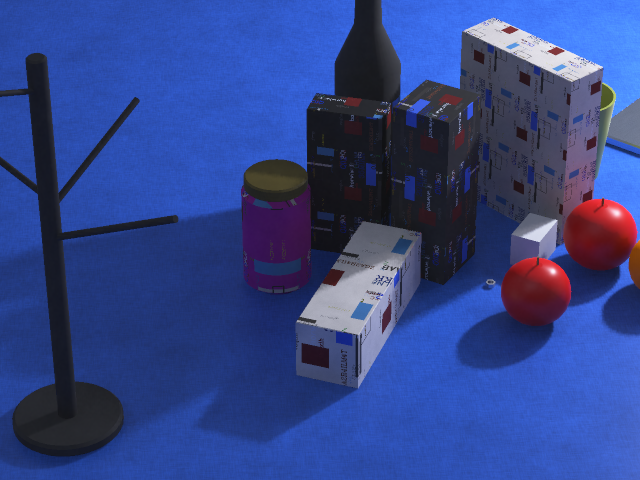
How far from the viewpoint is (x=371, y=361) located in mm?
2172

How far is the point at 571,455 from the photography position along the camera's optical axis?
204.8cm

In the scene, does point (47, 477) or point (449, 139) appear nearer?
point (47, 477)

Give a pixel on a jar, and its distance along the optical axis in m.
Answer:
[276,226], 2.234 m

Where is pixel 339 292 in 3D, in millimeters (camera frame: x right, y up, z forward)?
(21, -55, 2170)

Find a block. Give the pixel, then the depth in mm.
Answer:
(533, 238), 2311 mm

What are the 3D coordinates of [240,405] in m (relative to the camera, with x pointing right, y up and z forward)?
(-0.082, -0.171, 2.119)

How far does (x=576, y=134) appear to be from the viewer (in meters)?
2.303

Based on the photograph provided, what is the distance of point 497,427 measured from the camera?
208.6cm

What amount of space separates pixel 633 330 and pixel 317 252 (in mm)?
377

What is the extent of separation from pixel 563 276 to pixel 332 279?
0.250 metres

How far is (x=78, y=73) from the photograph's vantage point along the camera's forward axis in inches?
107.56

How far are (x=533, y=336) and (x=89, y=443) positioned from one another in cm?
50.1

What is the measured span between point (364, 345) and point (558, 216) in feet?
1.133

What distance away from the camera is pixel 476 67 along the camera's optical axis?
2.366 meters

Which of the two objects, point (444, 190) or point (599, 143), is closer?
point (444, 190)

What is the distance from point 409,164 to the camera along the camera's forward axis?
2.246 metres

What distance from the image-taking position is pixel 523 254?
2.324 m
